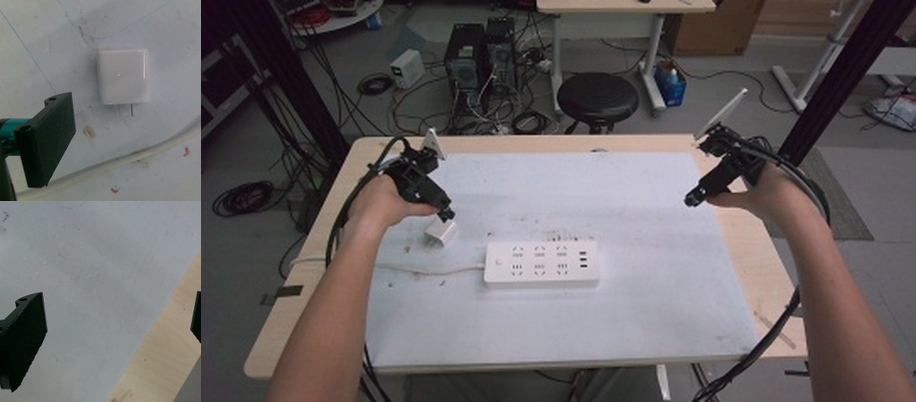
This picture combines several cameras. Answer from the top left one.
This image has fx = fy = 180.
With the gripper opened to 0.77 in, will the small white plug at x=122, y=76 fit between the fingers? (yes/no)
no
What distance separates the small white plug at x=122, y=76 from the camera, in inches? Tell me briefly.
The depth is 6.8 in.
